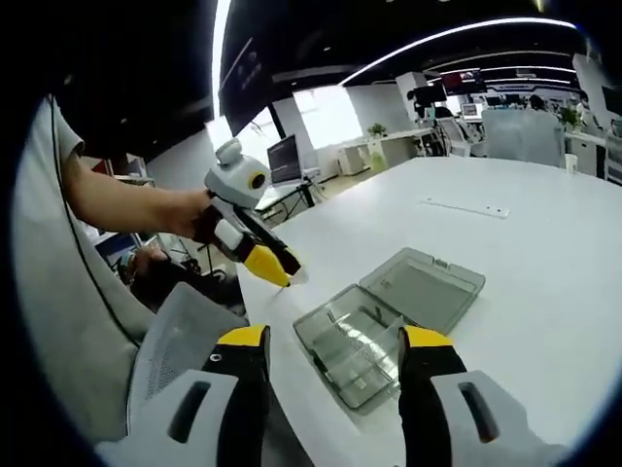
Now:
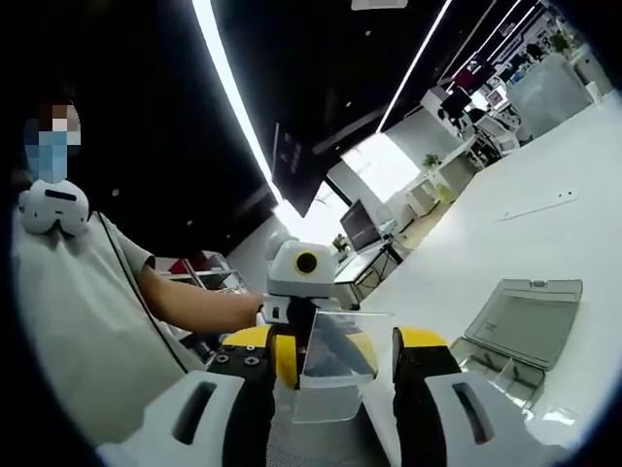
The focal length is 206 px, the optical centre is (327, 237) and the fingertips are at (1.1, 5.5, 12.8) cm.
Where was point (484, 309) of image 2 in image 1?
[383, 267]
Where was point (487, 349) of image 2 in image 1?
[379, 303]
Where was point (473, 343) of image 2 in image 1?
[366, 294]
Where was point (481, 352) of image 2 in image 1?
[372, 305]
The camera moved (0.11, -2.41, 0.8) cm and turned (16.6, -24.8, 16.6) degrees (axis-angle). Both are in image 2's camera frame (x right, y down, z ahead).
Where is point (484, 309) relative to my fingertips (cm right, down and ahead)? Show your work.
Match in image 1: (383, 267)
Lens distortion: too large to triangulate
Estimated depth ≈ 23.3 cm
Right of the camera ≈ 24.2 cm
Down from the camera ≈ 11.2 cm
From the fingertips = (right, down, depth) - fingertips = (24.2, 11.2, 23.3) - (1.1, 5.5, 12.8) = (23.1, 5.7, 10.5) cm
Is that point where the fingertips would close? no
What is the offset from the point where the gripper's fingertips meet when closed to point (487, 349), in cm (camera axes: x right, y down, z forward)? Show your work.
Match in image 1: (379, 303)
Lens distortion: too large to triangulate
Estimated depth ≈ 17.2 cm
Right of the camera ≈ 20.5 cm
Down from the camera ≈ 14.4 cm
From the fingertips = (right, down, depth) - fingertips = (20.5, 14.4, 17.2) - (1.1, 5.5, 12.8) = (19.4, 8.9, 4.4) cm
Is that point where the fingertips would close? no
